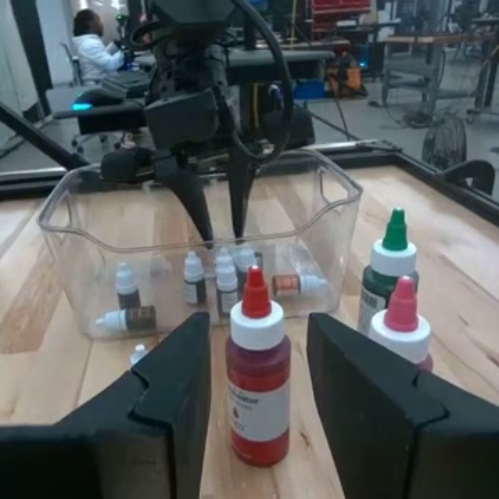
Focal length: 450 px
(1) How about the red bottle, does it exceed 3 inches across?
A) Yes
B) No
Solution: B
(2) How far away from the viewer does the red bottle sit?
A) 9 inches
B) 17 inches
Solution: A
